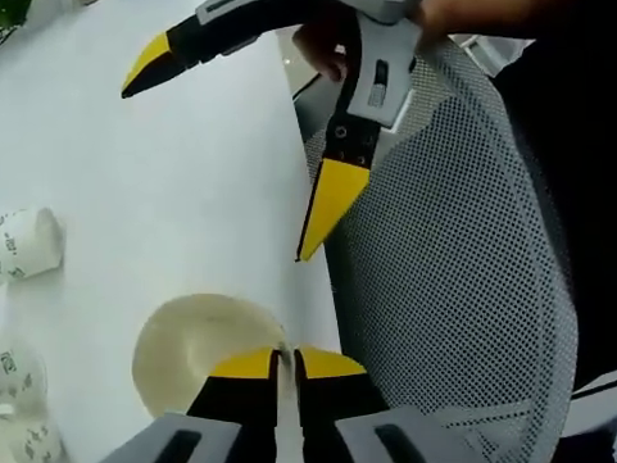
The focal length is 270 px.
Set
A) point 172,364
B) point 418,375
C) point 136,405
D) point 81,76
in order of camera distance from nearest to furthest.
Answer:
point 172,364 → point 136,405 → point 418,375 → point 81,76

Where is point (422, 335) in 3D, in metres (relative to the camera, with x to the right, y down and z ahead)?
(0.104, 0.093, 0.217)

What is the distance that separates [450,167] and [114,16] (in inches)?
24.22

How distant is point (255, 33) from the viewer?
134 millimetres

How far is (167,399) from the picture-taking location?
9.4 cm

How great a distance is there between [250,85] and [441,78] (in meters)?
0.217

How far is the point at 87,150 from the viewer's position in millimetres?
209

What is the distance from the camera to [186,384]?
10.8cm

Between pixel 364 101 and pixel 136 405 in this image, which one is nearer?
pixel 364 101

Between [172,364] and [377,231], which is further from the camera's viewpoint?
[377,231]

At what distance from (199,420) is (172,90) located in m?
0.327

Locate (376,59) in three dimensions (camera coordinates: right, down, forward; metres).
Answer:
(0.035, -0.082, 0.109)

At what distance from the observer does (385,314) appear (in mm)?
254

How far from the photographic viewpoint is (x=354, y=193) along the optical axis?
11.7 cm

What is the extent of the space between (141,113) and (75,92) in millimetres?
135

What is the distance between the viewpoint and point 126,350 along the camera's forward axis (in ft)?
0.547

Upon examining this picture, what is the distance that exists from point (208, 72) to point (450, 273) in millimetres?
347

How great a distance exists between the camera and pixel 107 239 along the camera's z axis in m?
0.191

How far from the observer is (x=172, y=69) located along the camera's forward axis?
13.3 centimetres

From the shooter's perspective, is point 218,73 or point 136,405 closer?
point 136,405

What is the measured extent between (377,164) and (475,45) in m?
1.951

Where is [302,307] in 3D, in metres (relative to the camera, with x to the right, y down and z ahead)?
(-0.005, 0.063, 0.220)

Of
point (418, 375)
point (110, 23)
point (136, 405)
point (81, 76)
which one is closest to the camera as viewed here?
point (136, 405)
